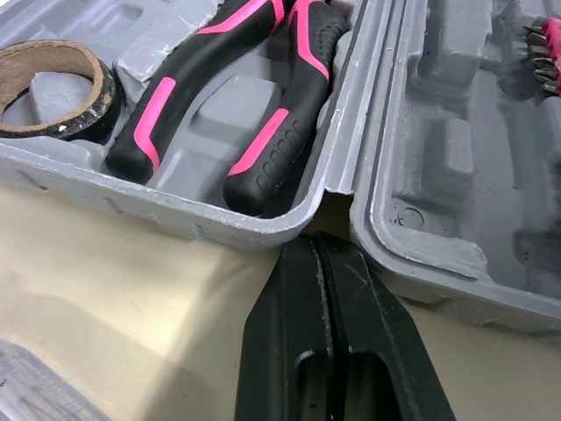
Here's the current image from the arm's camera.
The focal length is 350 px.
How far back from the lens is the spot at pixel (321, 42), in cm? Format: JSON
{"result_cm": 10.7}
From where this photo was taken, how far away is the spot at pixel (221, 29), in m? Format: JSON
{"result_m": 0.113}
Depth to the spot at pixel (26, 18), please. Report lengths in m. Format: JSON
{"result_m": 0.121}
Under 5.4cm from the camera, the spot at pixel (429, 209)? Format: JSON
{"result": false}
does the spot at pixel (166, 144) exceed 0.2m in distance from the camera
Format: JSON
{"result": false}
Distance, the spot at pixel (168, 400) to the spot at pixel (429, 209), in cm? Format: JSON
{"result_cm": 8.5}
